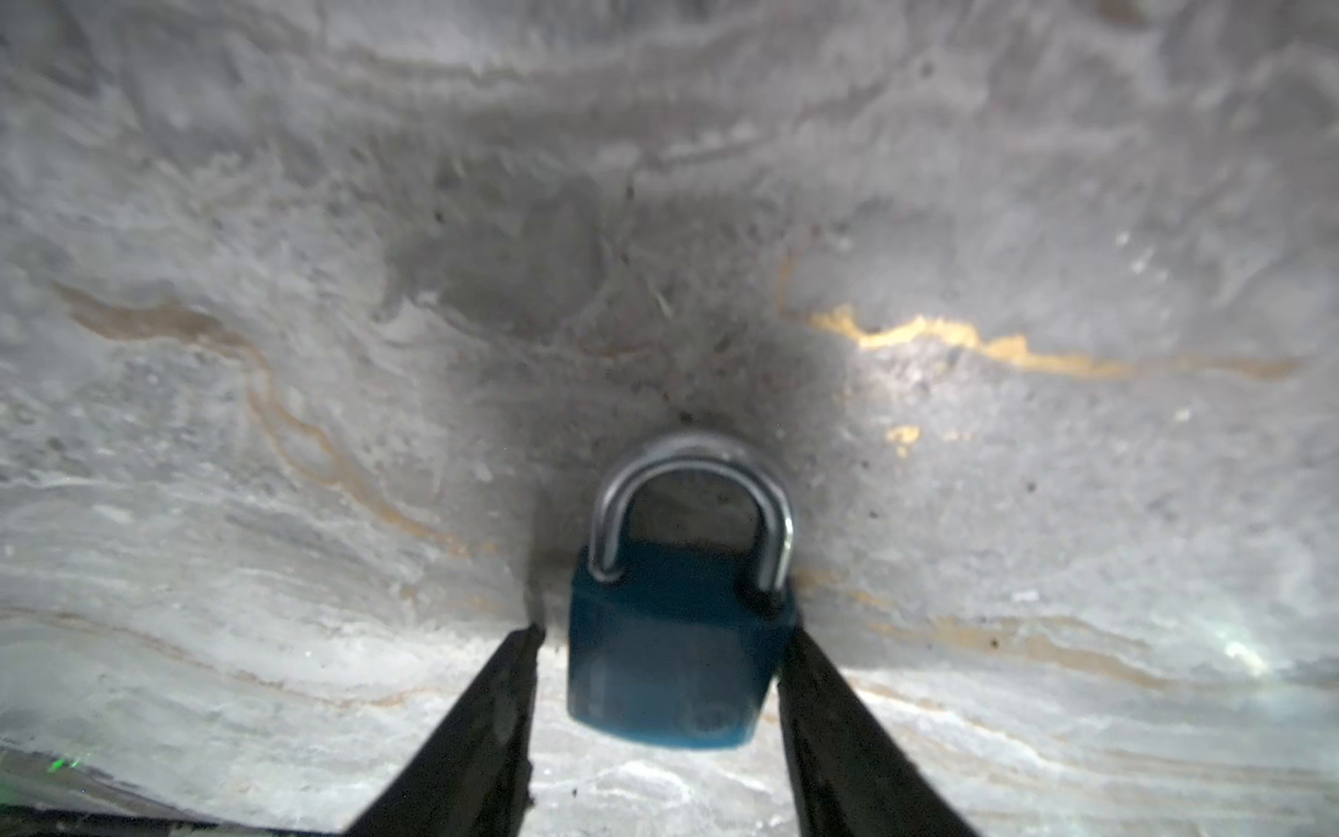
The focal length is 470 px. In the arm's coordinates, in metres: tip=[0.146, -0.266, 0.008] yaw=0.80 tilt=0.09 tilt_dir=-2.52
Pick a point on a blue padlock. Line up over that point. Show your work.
Blue padlock: pixel (681, 626)
Going straight down, the gripper lands at: (654, 663)
Offset right in the picture ≈ 0.006 m
Offset up in the picture ≈ 0.020 m
Picture right, in the arm's axes = (cos(yaw), sin(yaw)) = (cos(0.80), sin(0.80)) = (0.697, 0.717)
Picture up, in the arm's axes = (-sin(yaw), cos(yaw)) = (-0.717, 0.697)
Move = offset right × picture right + offset up × picture up = 0.006 × (0.697, 0.717) + 0.020 × (-0.717, 0.697) = (-0.010, 0.018) m
Goal = tip + move = (0.146, -0.266) + (-0.010, 0.018) = (0.136, -0.248) m
Distance to move = √((-0.010)² + 0.018²) = 0.021 m
Lined up before the move (within 0.02 m)? 0.021 ≥ 0.02, so no
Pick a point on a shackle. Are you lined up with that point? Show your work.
Shackle: pixel (690, 448)
Going straight down, the gripper lands at: (654, 663)
Offset right in the picture ≈ 0.006 m
Offset up in the picture ≈ 0.048 m
Picture right, in the arm's axes = (cos(yaw), sin(yaw)) = (cos(0.80), sin(0.80)) = (0.697, 0.717)
Picture up, in the arm's axes = (-sin(yaw), cos(yaw)) = (-0.717, 0.697)
Move = offset right × picture right + offset up × picture up = 0.006 × (0.697, 0.717) + 0.048 × (-0.717, 0.697) = (-0.030, 0.038) m
Goal = tip + move = (0.146, -0.266) + (-0.030, 0.038) = (0.116, -0.228) m
Distance to move = √((-0.030)² + 0.038²) = 0.048 m
Lined up (within 0.02 m)? 0.048 ≥ 0.02, so no
